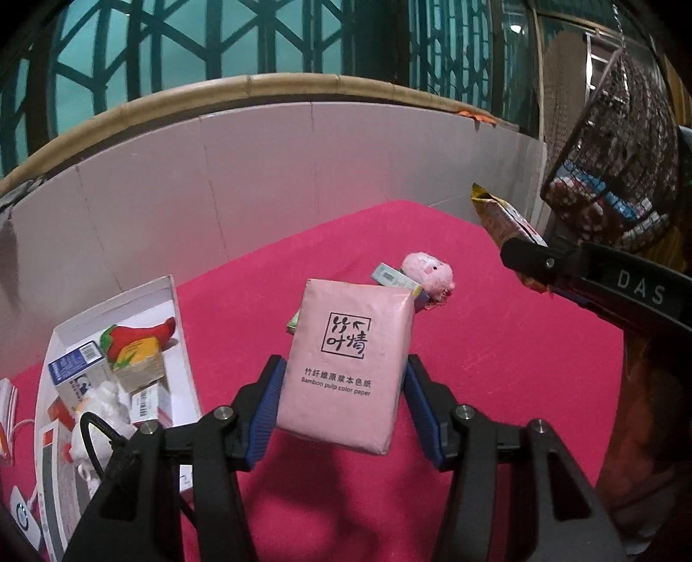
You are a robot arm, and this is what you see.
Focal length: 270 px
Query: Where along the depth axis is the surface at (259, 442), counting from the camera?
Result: 7.3cm
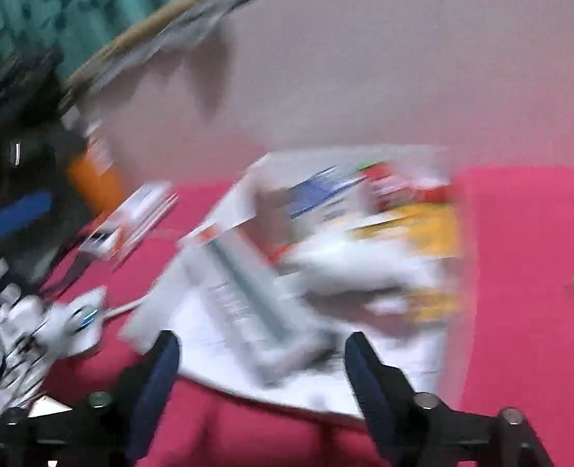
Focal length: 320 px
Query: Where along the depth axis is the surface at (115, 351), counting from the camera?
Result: 27.8cm
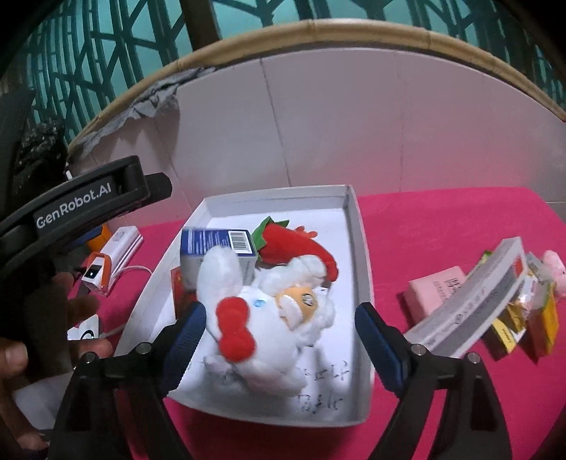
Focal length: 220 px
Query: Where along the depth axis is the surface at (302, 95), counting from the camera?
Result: 25.9cm
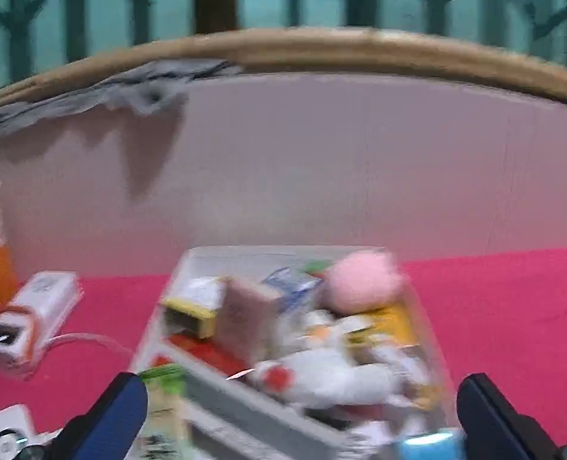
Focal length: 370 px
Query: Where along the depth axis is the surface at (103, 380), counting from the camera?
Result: 31.2cm
